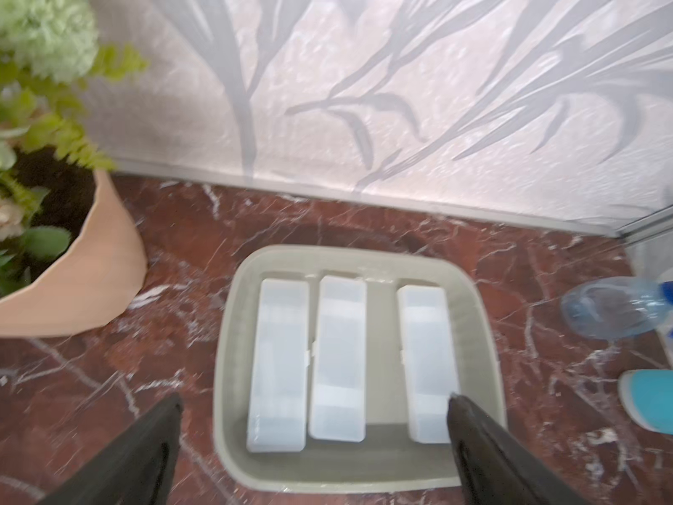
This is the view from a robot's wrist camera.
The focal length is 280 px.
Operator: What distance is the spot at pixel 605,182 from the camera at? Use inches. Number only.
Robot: 21.5
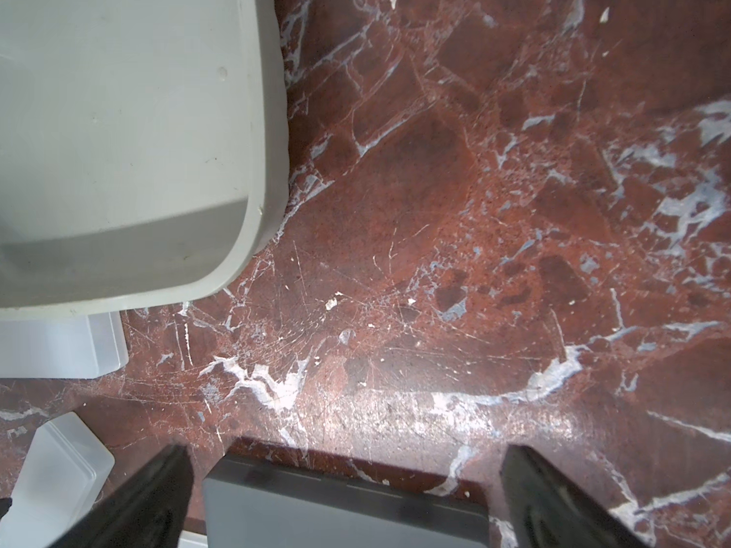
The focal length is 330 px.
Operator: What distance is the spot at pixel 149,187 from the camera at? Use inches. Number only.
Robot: 9.3
